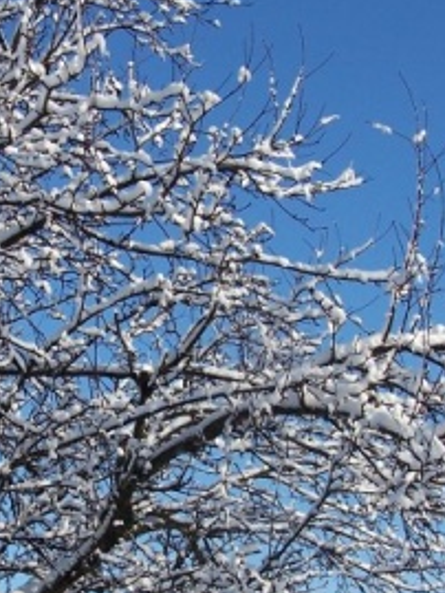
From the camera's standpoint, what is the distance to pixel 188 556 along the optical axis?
5192 mm

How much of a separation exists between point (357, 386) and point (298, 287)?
1142mm

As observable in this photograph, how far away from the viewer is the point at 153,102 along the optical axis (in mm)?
5525

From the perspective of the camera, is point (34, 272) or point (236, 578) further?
point (34, 272)

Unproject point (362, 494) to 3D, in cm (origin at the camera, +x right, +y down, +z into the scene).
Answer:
(60, 84, 527)

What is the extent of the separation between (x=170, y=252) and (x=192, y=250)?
0.12 meters

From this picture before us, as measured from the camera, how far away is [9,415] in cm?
499

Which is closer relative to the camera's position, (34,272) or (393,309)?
(393,309)

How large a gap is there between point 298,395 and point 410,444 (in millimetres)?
664

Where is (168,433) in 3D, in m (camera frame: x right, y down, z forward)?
(-0.22, 0.57, 5.11)

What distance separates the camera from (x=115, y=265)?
5337mm

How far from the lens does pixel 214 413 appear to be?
4758 mm

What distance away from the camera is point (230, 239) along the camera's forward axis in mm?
5251

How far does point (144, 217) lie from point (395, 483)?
5.48 feet

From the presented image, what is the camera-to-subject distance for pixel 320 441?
5543 mm

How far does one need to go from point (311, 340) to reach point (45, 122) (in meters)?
1.52

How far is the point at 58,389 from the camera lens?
19.3 feet

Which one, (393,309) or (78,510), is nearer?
(393,309)

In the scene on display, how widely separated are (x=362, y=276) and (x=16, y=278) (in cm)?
155

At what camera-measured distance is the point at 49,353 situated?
18.3 ft

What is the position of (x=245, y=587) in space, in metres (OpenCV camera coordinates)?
(0.09, 1.06, 4.48)
